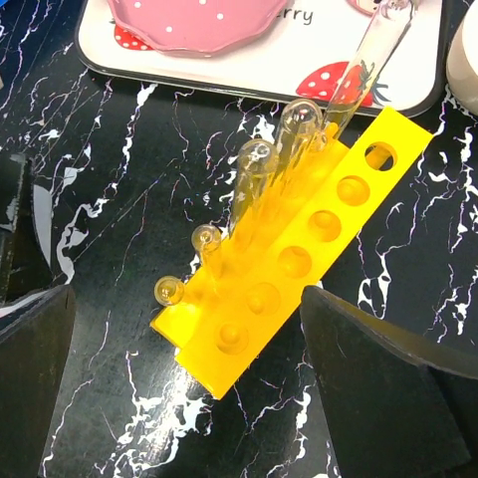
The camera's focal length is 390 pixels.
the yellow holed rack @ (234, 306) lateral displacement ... Right: 1.2 inches.
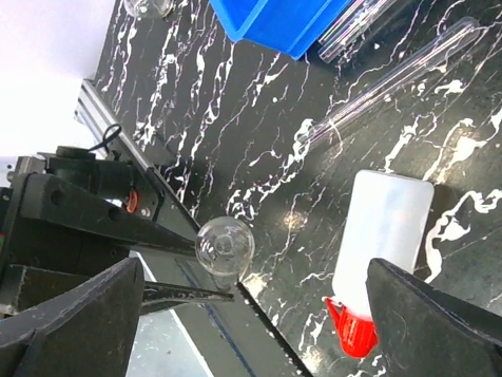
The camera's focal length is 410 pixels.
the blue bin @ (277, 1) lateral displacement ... Right: 0.7 inches.
